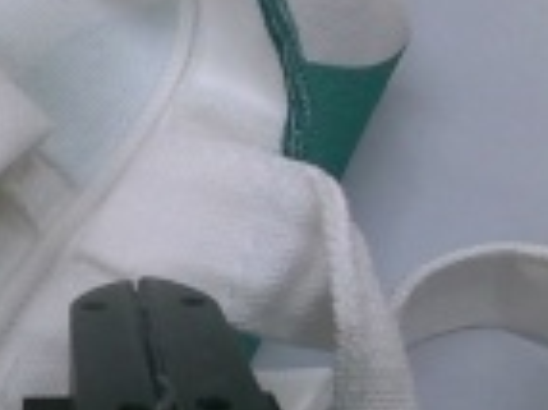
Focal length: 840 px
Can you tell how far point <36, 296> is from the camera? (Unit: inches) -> Roughly 4.4 inches.
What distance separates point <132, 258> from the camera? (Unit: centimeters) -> Roughly 12.1 centimeters.
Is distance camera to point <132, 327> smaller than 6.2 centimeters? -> No.
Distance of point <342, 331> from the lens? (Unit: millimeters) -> Roughly 107 millimeters.
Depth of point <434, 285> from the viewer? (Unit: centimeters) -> Roughly 19.1 centimeters.
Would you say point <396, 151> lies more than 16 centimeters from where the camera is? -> Yes.
